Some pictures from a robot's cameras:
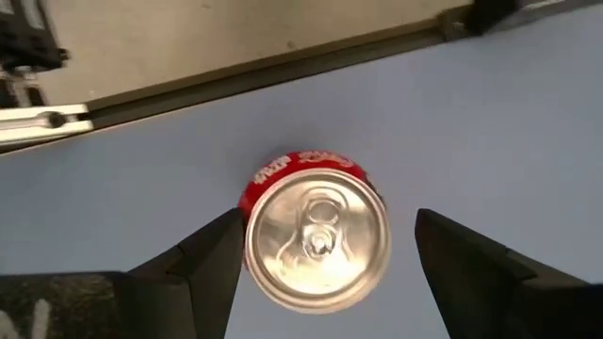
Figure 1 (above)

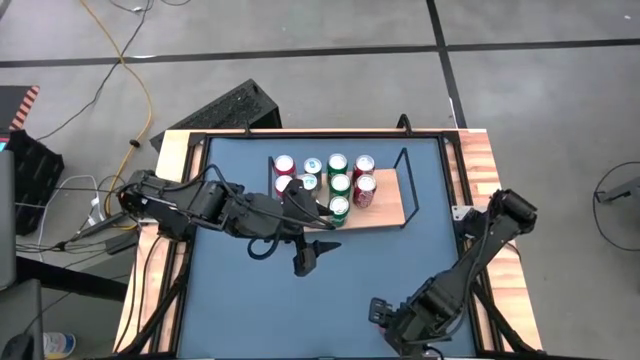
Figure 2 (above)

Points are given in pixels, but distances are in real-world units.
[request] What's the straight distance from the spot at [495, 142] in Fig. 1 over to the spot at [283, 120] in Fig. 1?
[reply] about 16.7 centimeters
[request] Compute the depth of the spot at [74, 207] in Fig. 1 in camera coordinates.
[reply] about 20.6 centimeters
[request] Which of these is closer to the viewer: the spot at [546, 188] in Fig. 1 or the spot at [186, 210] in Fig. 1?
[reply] the spot at [186, 210] in Fig. 1
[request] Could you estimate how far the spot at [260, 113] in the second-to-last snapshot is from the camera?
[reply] about 21.3 centimeters
